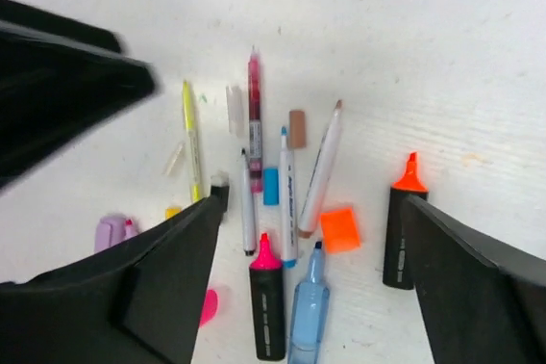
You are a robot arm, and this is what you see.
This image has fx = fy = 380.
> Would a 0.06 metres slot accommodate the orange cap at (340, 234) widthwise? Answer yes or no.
yes
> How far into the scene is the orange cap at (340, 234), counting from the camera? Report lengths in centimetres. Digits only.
29.1
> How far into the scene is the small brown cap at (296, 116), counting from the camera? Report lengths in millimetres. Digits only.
310
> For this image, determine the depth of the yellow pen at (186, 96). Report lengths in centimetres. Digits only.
33.1
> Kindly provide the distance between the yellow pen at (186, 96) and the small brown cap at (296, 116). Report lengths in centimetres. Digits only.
10.1
